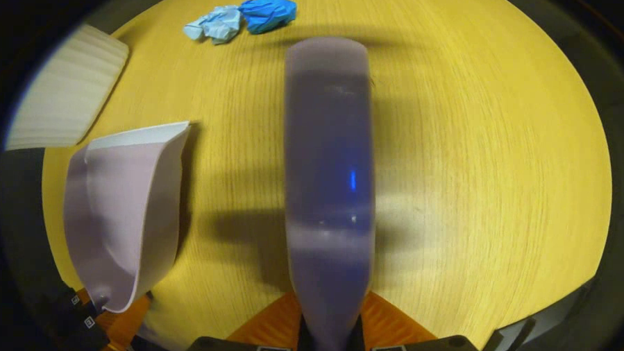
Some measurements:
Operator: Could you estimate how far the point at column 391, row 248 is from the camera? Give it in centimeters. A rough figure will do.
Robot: 13 centimetres
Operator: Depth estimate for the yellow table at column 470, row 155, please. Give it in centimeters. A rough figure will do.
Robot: 12 centimetres
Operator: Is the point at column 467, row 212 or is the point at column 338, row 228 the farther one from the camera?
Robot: the point at column 467, row 212
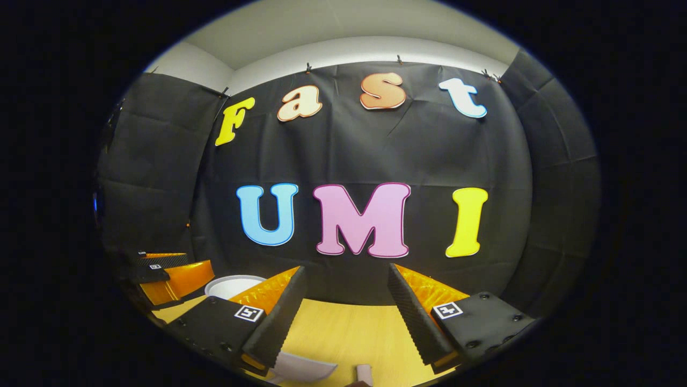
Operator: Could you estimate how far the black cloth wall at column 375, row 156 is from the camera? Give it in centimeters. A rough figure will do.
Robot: 44 centimetres
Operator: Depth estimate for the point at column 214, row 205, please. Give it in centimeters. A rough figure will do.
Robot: 57 centimetres
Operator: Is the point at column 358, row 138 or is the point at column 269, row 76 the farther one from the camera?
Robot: the point at column 269, row 76
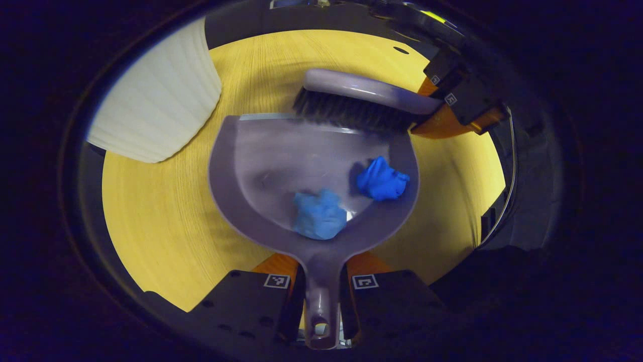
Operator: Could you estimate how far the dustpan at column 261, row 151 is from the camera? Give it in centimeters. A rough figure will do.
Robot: 16 centimetres
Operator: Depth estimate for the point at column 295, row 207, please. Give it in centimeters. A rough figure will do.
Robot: 15 centimetres
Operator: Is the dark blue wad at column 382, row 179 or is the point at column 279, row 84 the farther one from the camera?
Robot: the point at column 279, row 84
